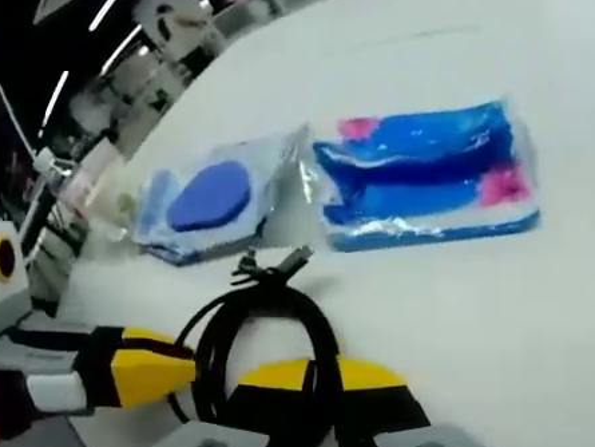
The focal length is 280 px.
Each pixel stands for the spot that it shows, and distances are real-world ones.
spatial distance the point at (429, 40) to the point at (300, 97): 180 millimetres
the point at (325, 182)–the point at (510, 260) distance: 118 millimetres
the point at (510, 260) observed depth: 110 millimetres
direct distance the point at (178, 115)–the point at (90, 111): 4485 millimetres
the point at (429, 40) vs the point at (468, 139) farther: The point at (429, 40)
